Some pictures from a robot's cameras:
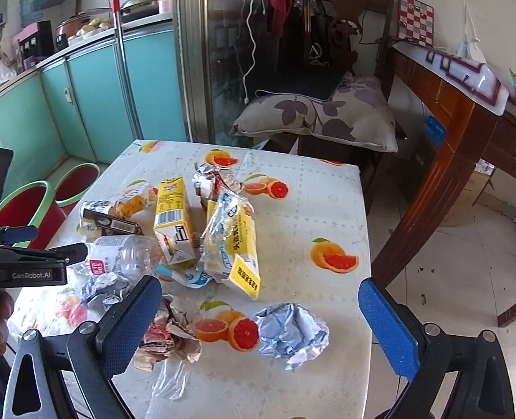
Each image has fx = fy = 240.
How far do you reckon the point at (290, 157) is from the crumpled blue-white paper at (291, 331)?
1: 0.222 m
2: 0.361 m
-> 2
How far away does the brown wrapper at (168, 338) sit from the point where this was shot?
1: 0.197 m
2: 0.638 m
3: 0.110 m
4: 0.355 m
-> 1
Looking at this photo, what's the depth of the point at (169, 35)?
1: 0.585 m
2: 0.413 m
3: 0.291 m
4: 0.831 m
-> 1
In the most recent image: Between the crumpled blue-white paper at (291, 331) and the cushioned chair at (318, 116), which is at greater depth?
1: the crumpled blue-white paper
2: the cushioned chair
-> 2
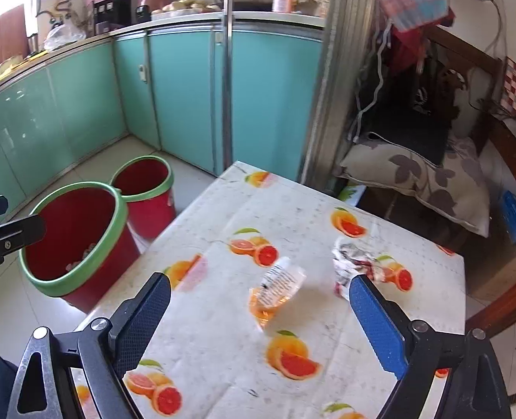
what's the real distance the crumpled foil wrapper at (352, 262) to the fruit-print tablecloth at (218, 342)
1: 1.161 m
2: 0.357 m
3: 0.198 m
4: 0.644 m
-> 3
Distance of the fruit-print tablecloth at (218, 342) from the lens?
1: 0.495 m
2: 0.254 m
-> 2
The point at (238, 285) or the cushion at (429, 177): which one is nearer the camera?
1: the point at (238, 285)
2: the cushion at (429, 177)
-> 1
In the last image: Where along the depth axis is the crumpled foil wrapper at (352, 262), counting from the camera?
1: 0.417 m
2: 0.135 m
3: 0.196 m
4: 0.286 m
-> 4
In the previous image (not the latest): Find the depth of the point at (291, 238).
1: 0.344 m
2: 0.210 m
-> 1
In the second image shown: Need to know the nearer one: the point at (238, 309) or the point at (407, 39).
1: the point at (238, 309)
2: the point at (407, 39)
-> 1
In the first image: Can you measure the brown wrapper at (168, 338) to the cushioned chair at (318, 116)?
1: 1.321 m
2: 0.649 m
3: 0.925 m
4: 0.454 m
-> 2
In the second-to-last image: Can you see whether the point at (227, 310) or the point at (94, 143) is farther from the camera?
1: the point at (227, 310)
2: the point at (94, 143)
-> 2
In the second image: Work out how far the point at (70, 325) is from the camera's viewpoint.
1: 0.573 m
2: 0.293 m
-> 1
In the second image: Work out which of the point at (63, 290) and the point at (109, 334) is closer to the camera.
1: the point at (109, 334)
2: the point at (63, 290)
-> 1
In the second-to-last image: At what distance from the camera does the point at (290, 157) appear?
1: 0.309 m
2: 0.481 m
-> 2
